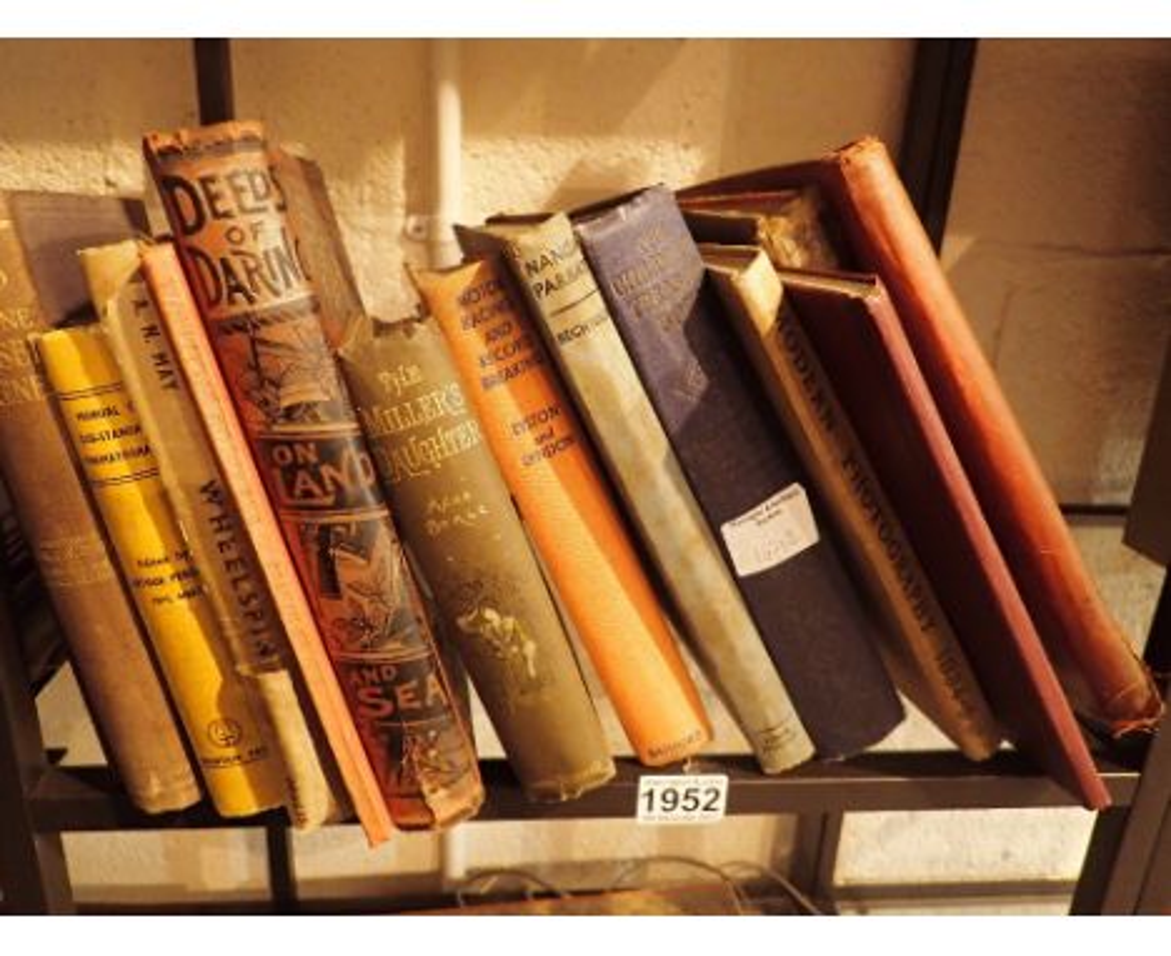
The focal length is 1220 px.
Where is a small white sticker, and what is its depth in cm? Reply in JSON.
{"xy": [771, 531], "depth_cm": 43.7}
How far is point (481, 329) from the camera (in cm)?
41.5
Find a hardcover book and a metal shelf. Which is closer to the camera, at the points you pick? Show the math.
Hardcover book: pixel (316, 464), depth ≈ 39.7 cm
Metal shelf: pixel (749, 789), depth ≈ 46.2 cm
Comparison: 39.7 < 46.2
Answer: hardcover book
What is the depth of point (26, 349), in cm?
40.4
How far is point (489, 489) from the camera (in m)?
0.414
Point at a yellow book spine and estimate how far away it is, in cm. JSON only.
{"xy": [158, 571], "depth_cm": 41.4}
